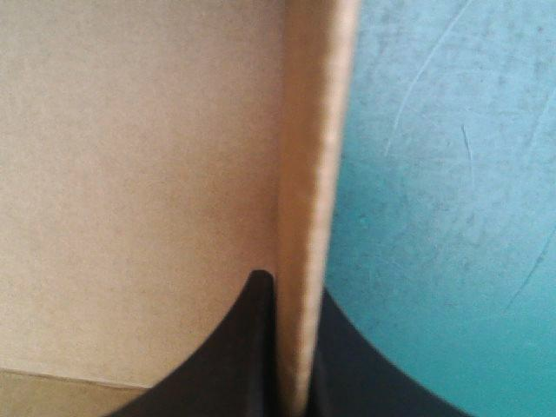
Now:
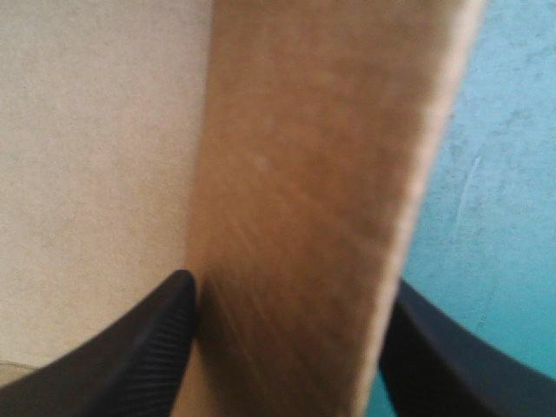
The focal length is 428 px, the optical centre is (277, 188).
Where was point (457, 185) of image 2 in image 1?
[537, 107]
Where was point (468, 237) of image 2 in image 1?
[541, 165]
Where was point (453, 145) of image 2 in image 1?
[539, 62]
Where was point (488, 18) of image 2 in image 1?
out of view
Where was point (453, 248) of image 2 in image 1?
[522, 175]
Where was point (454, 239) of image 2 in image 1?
[526, 165]
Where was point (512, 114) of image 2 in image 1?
out of view
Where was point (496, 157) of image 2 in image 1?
out of view
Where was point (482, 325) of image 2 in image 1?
[540, 260]
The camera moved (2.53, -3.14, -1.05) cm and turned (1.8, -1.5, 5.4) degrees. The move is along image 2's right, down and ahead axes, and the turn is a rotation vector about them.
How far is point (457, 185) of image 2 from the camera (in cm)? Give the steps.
In image 1: (537, 107)
Lens distortion: small
With the camera's turn undone = (537, 107) rotated by (-1.8, 1.5, -5.4) degrees = (543, 95)
Shift in y = 95 - 185 = -90 px
Pixels from centre = 95 - 188 = -93 px
Depth = (focal length * move down - pixels from centre * move ahead) / shift = (428 * (-3.14) - (-93) * (-1.05)) / (-90) = (-1343.92 - 97.65) / (-90) = -1441.57 / (-90) = 16.0 cm
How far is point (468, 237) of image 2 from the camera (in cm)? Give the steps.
In image 1: (541, 165)
Lens distortion: small
With the camera's turn undone = (541, 165) rotated by (-1.8, 1.5, -5.4) degrees = (553, 153)
Shift in x = 553 - 468 = 85 px
Pixels from centre = 553 - 277 = 276 px
Depth = (focal length * move right - pixels from centre * move ahead) / shift = (428 * 2.53 - 276 * (-1.05)) / 85 = (1082.84 - (-289.8)) / 85 = 1372.64 / 85 = 16.1 cm
